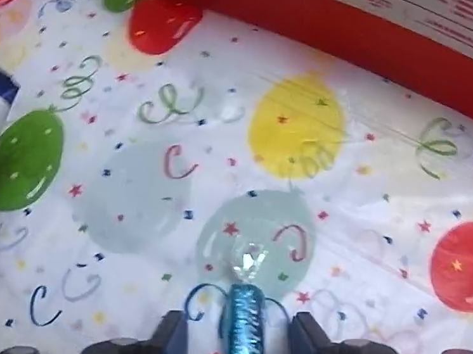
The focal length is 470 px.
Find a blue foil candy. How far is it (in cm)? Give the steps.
Position in the image: (243, 317)
Endpoints: (219, 330), (264, 331)
Size in pixels = sqrt((264 - 219)^2 + (331 - 330)^2) = 45 px
Real size: about 1.6 cm
Depth = focal length * real size / size in pixels = 470 * 1.6 / 45 = 16.7 cm
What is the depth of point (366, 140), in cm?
20.2
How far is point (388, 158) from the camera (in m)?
0.20
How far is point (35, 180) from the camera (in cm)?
19.8
